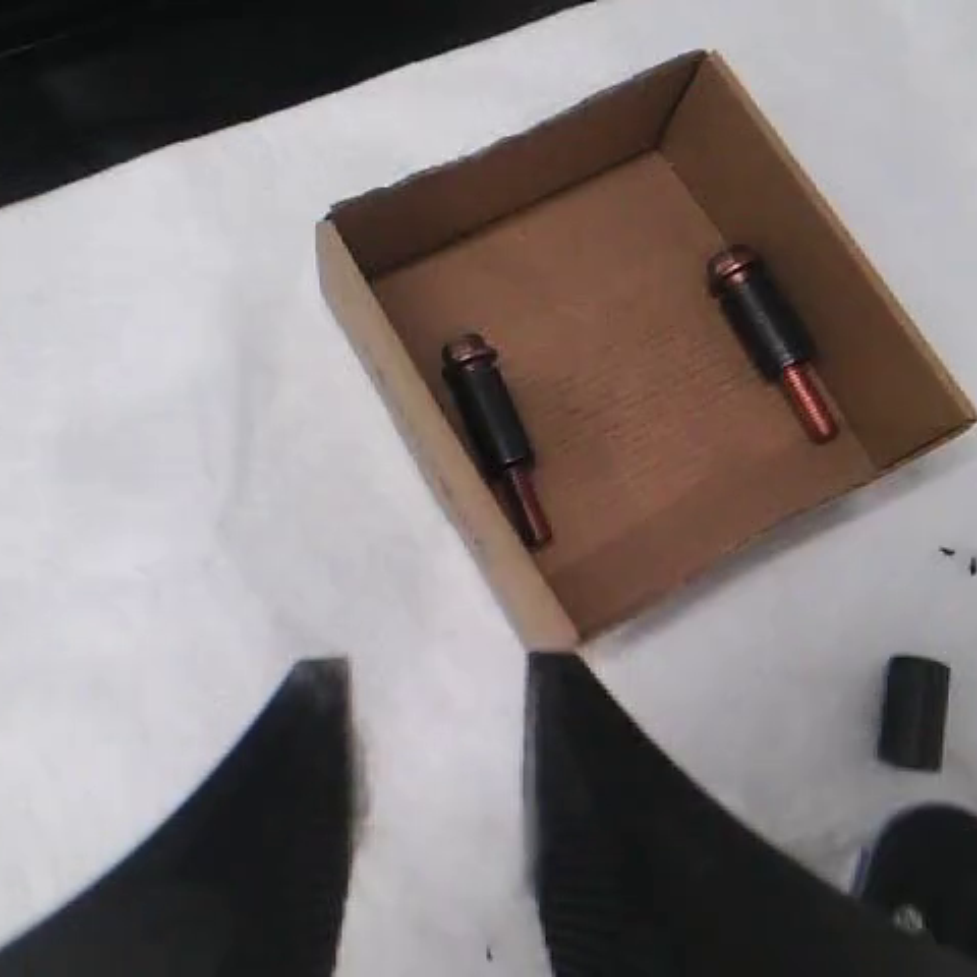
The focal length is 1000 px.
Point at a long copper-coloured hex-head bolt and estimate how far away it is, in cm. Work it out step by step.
Pixel: (766, 324)
Endpoints: (723, 252), (833, 436)
Size in pixels = √((833 - 723)² + (436 - 252)²) = 214 px
Actual size ≈ 7.5 cm
Depth = focal length × actual size / size in pixels = 1000 × 7.5 / 214 = 35.0 cm
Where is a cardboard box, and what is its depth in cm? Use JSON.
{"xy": [562, 243], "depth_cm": 37.3}
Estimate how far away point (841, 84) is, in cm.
40.5
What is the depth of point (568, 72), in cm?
39.8
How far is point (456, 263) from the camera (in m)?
0.367
